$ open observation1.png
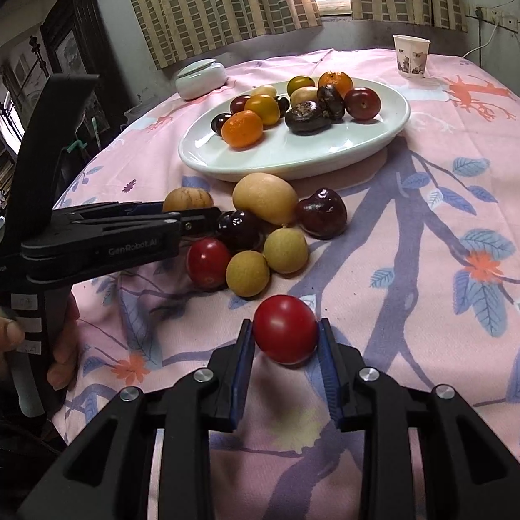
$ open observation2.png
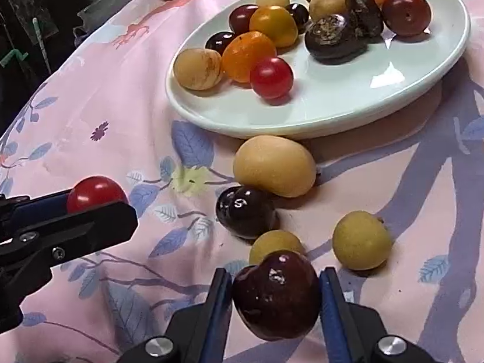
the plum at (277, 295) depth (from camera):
108 mm.
